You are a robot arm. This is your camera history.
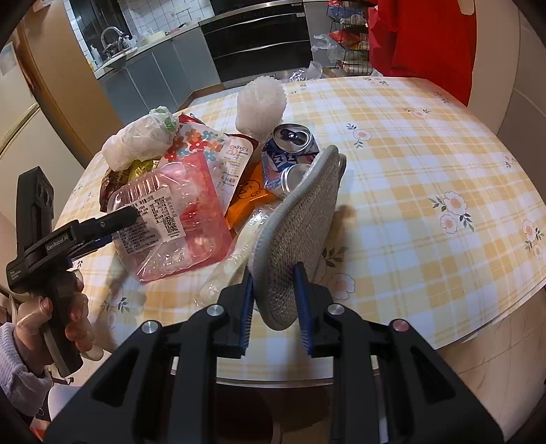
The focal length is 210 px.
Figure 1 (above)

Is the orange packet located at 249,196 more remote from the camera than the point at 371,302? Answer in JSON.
{"estimate": true}
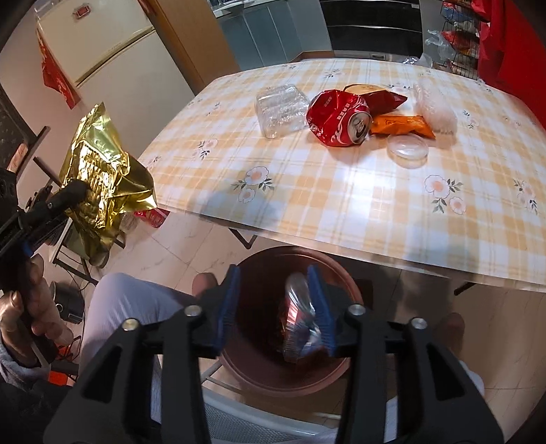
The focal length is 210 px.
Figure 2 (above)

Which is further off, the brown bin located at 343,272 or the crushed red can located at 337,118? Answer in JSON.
{"estimate": "brown bin"}
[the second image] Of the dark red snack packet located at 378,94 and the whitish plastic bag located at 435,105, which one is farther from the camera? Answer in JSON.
{"estimate": "dark red snack packet"}
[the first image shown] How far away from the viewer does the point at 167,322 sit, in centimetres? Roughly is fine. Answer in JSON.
{"estimate_cm": 20}
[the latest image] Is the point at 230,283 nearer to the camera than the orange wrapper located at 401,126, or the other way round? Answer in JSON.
{"estimate": "point at 230,283"}
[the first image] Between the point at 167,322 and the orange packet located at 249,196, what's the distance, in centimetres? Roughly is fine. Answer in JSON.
{"estimate_cm": 18}
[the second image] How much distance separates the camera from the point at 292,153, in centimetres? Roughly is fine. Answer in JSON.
{"estimate_cm": 33}
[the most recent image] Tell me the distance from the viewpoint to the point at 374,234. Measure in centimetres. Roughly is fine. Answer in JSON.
{"estimate_cm": 23}
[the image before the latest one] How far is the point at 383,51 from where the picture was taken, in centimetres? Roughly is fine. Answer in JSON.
{"estimate_cm": 51}
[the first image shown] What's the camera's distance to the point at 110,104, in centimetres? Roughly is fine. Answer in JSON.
{"estimate_cm": 81}
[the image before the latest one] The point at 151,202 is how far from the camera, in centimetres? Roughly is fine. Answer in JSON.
{"estimate_cm": 19}
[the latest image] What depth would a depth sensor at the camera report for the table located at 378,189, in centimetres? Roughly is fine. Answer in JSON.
{"estimate_cm": 25}
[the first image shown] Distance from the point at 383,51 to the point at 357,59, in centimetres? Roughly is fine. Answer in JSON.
{"estimate_cm": 69}
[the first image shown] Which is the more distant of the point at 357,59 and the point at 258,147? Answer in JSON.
{"estimate": "point at 357,59"}
